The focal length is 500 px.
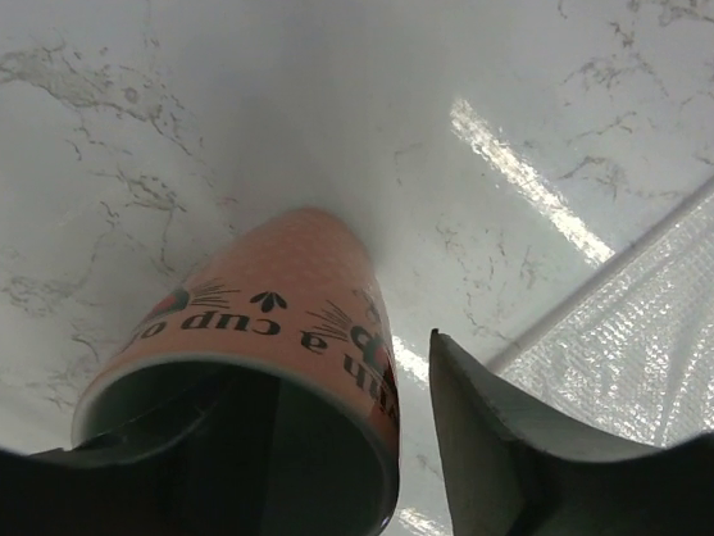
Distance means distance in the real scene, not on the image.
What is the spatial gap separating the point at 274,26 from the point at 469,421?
12.1 centimetres

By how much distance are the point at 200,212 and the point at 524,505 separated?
140mm

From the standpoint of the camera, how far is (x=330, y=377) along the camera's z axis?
0.10 metres

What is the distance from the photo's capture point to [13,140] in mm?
163

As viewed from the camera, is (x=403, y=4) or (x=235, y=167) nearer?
(x=403, y=4)

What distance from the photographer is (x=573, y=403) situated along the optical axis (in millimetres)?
201

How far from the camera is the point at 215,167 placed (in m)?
0.17

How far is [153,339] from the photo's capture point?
0.11m

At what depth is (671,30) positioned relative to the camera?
14.4 centimetres

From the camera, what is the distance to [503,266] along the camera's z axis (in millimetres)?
178

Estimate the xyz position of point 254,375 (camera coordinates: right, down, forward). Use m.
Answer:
(-0.024, 0.025, 0.116)

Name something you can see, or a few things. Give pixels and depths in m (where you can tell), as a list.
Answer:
- terracotta mug (274,310): 0.114 m
- clear plastic sheet (672,325)

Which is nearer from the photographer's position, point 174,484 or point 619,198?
point 174,484

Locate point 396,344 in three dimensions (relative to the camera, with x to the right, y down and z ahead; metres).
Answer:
(0.015, 0.030, 0.194)

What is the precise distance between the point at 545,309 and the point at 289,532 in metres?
0.12

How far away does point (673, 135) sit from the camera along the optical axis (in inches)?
6.17

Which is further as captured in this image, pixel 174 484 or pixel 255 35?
pixel 255 35

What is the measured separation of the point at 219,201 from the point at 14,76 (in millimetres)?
72
